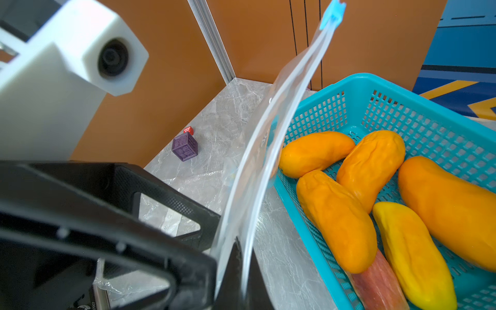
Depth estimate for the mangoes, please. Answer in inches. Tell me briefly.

The mangoes sit about 8.7 inches away.

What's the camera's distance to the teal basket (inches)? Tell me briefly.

It's about 11.5 inches away.

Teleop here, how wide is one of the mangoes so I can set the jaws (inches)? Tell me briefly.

Around 2.5 inches, I'd say.

